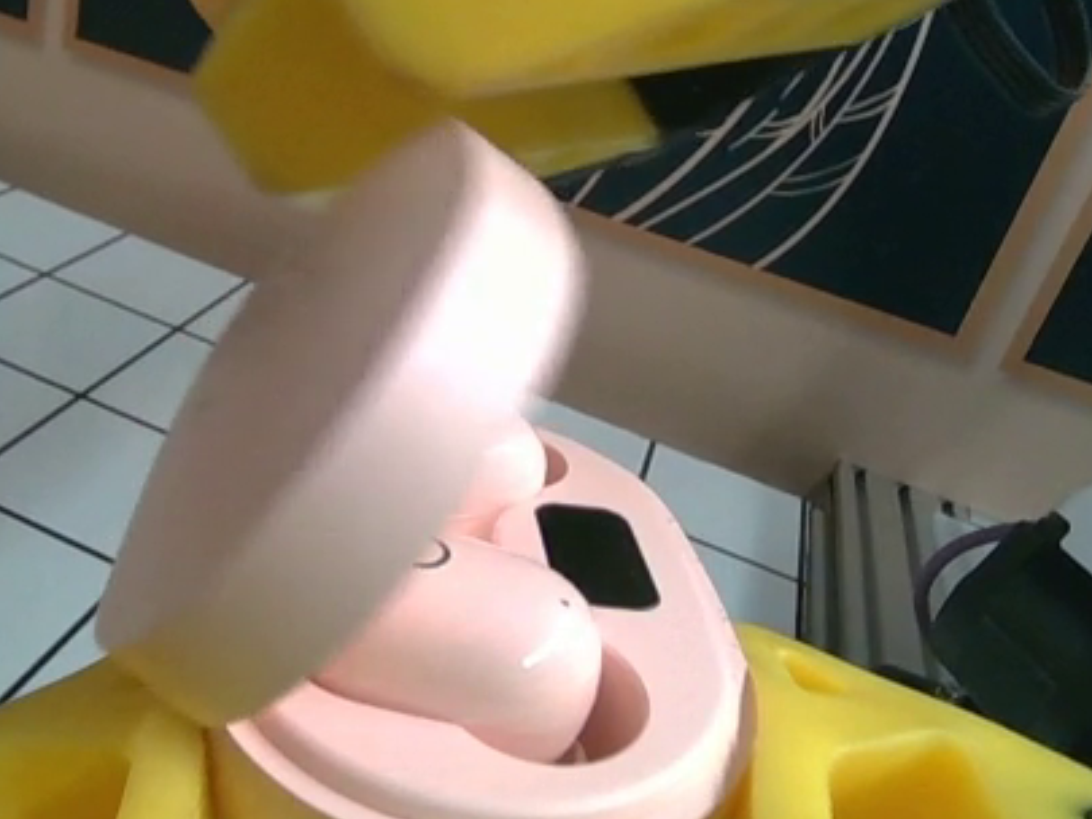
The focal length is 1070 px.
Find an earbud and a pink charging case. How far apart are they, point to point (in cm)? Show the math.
Earbud: pixel (483, 642), depth ≈ 6.7 cm
Pink charging case: pixel (341, 427), depth ≈ 5.9 cm
Difference in the image plane ≈ 1.7 cm
Depth difference = 6.7 - 5.9 = 0.8 cm
Total distance = √(difference in the image plane² + depth difference²) = √(1.7² + 0.8²) = 1.9 cm
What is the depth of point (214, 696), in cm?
6.5
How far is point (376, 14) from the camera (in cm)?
8.3
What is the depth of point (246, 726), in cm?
6.7
